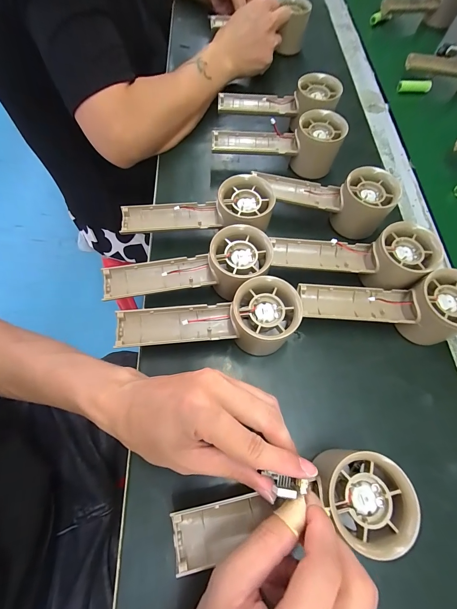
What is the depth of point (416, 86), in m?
0.451
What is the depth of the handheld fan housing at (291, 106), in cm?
38.1
